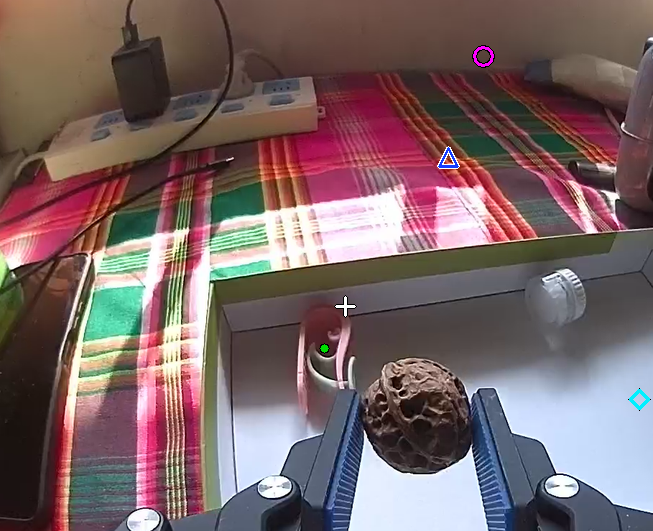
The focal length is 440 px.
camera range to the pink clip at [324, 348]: 18 cm
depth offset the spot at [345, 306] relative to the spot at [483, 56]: -26 cm
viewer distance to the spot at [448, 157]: 32 cm
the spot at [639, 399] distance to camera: 16 cm
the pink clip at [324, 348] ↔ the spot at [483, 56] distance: 44 cm
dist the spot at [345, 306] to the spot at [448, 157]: 18 cm
